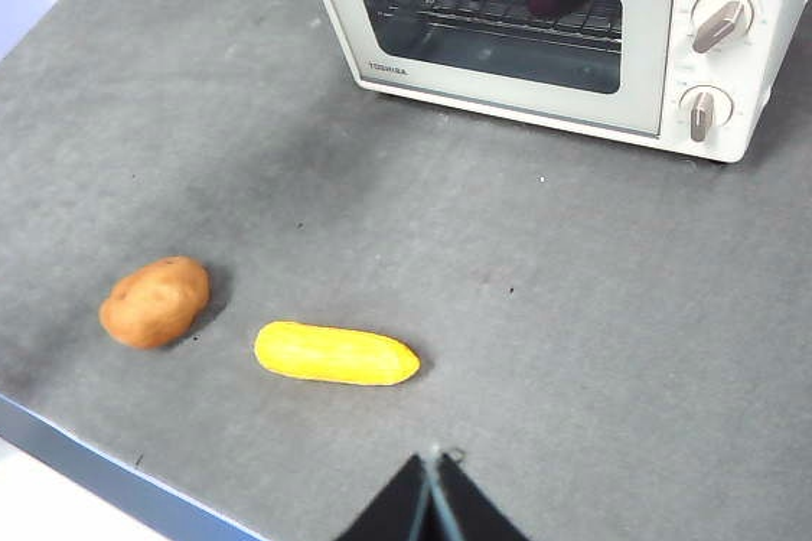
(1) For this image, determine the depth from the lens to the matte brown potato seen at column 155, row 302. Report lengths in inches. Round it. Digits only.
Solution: 21
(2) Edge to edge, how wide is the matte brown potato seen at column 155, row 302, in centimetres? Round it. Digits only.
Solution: 7
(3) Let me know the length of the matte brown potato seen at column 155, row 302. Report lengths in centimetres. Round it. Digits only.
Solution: 9
